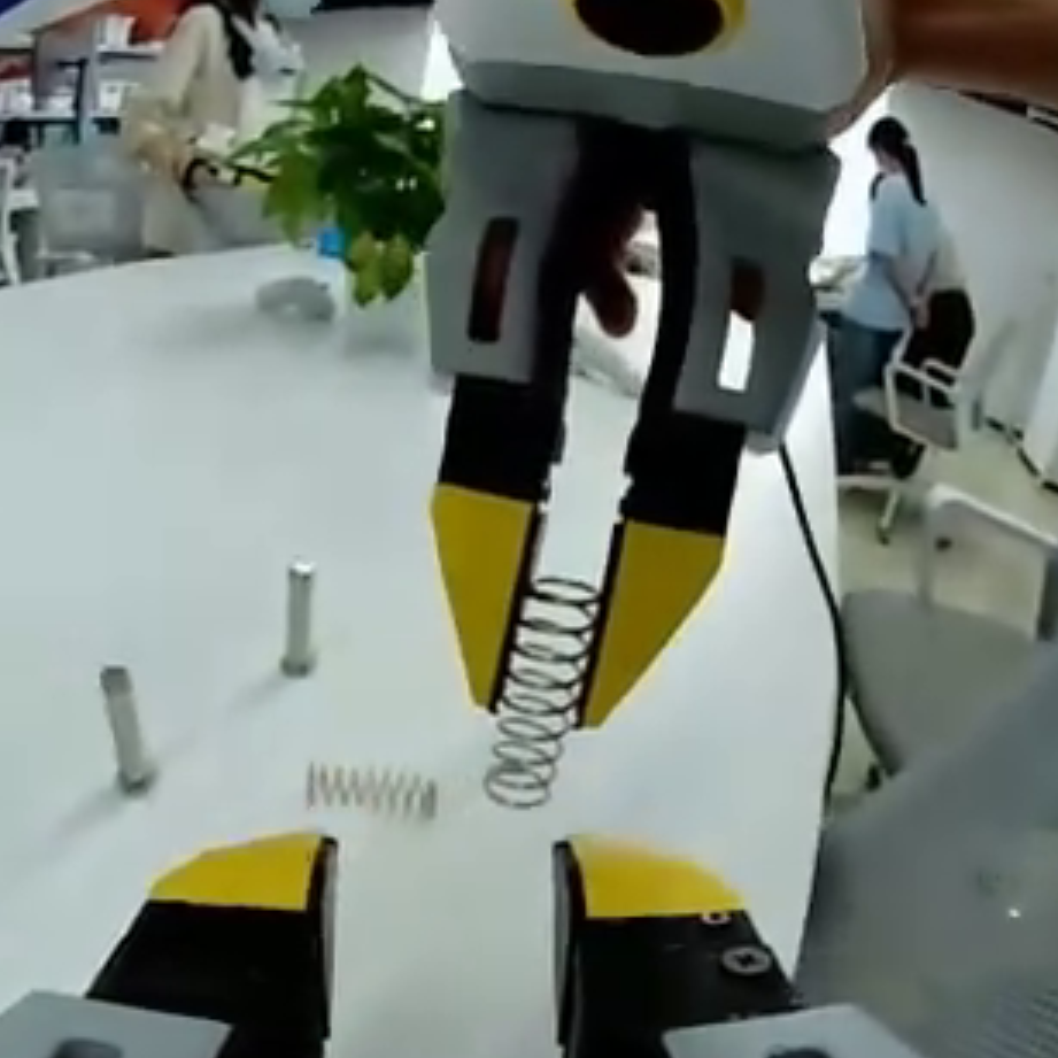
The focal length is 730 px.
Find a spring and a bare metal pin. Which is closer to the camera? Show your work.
Spring: pixel (401, 794), depth ≈ 27.7 cm
Bare metal pin: pixel (136, 770), depth ≈ 24.9 cm
Compare the depths: 24.9 < 27.7
Closer to the camera: bare metal pin
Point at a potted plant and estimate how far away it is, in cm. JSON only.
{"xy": [349, 163], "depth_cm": 72.9}
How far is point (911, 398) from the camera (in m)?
2.428
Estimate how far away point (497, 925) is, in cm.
22.7
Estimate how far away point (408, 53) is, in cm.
528.1
